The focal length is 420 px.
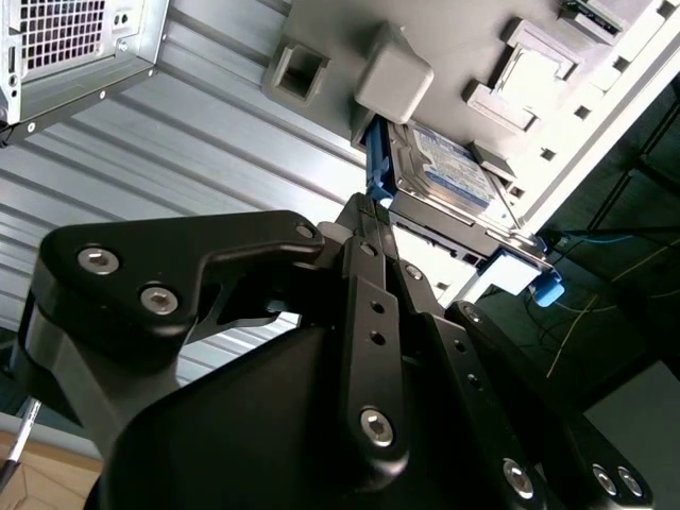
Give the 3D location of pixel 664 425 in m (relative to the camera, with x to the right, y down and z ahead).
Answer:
(1.153, 0.611, 1.471)

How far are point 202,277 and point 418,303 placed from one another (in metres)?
0.058

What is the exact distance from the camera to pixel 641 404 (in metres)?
1.570

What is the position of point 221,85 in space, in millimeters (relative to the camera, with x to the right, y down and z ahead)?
(-94, -134, 335)

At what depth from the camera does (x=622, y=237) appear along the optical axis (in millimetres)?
1192

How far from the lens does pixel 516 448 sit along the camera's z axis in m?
0.073

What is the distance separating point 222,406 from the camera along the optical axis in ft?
0.211

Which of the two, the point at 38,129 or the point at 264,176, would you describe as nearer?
the point at 38,129

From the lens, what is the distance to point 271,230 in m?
0.108

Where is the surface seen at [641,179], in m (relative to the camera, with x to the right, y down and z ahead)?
(0.880, -0.215, 1.208)

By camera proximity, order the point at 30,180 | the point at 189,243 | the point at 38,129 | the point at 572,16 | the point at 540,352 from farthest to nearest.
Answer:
the point at 540,352 → the point at 30,180 → the point at 572,16 → the point at 38,129 → the point at 189,243

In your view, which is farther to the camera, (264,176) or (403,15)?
(264,176)

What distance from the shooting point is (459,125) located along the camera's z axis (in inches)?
13.25

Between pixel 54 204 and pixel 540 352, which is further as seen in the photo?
pixel 540 352

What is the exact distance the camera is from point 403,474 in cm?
6.7

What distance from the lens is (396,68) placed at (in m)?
0.187

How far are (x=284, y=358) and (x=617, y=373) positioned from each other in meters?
1.988

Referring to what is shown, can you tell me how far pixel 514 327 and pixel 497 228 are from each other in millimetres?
1479

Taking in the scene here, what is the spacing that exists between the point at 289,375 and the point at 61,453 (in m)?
1.185

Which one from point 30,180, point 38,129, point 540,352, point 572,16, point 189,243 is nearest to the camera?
point 189,243

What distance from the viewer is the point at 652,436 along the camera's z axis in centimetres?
149.2

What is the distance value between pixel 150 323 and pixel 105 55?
0.278 m

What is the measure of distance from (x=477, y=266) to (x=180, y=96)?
270 millimetres
